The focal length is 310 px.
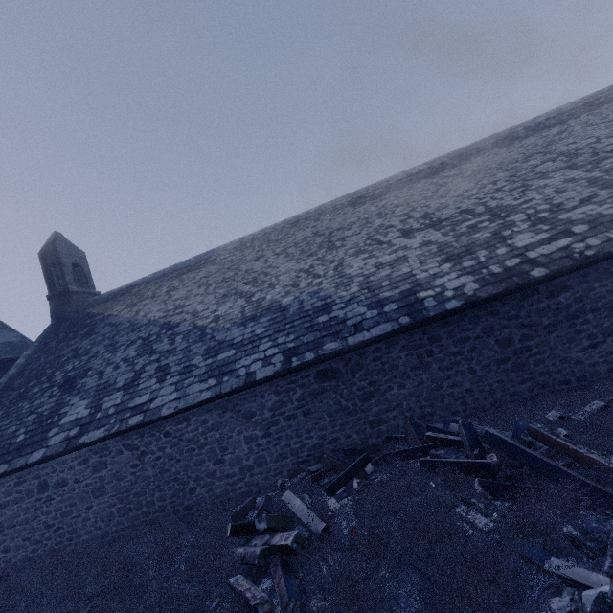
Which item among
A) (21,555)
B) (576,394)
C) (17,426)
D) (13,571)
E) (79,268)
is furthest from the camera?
(79,268)

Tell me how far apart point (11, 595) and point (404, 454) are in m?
8.95

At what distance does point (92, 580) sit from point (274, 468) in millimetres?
4000

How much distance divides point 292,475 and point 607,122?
53.9 feet

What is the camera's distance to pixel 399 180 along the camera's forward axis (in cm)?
1388

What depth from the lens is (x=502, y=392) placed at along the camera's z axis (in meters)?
7.05

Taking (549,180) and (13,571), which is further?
(549,180)

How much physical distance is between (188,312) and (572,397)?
11.0 meters

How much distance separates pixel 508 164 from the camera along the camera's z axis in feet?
38.4

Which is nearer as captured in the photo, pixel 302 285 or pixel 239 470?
pixel 239 470

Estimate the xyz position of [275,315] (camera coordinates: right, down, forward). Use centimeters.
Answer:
(-94, 28, 928)

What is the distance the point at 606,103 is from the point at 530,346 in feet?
42.5

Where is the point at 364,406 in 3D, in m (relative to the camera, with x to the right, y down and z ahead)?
(1.40, 2.42, 7.42)

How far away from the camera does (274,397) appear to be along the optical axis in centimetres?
771

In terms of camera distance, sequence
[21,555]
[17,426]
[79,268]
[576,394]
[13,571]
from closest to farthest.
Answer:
[576,394], [13,571], [21,555], [17,426], [79,268]

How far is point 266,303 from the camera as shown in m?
9.93

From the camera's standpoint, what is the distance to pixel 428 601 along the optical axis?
10.9 feet

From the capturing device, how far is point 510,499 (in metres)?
4.32

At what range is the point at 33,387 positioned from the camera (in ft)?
36.4

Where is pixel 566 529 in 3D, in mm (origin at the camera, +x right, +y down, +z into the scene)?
(3100, 2655, 3654)

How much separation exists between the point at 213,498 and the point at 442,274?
8.20 meters

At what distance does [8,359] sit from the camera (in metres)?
13.8

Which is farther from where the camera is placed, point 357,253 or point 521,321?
point 357,253
